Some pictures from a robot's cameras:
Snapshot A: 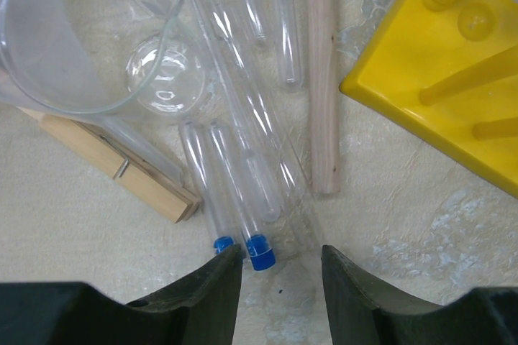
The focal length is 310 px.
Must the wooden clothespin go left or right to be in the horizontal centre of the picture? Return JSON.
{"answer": "right"}

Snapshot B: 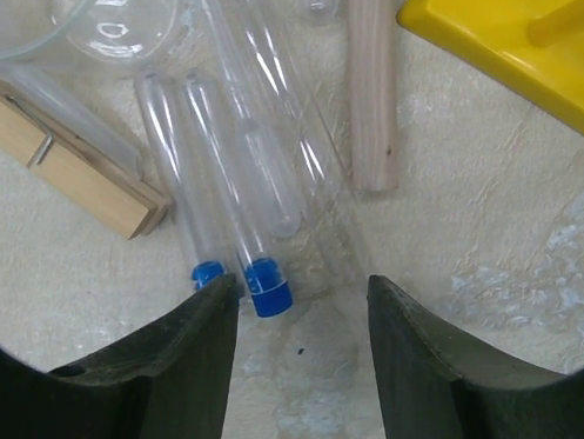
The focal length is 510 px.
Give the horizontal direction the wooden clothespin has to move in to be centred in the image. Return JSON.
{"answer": "right"}

